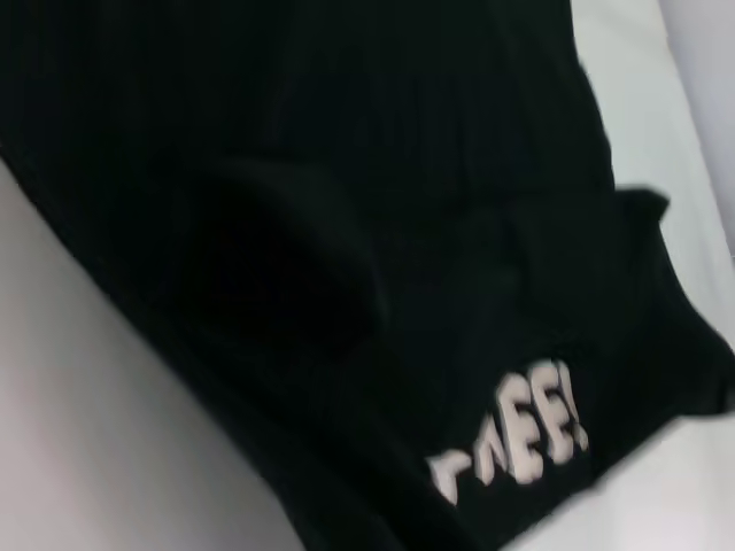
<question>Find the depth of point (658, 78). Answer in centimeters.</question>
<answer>Approximately 78.2 cm.</answer>
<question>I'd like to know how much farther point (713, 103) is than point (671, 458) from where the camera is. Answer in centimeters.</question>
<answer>Depth difference is 28.2 cm.</answer>
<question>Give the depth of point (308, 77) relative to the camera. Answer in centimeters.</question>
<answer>32.4 cm, roughly.</answer>
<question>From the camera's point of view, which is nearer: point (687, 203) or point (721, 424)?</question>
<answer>Going with point (721, 424).</answer>
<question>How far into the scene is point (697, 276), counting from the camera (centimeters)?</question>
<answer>Close to 69.8 cm.</answer>
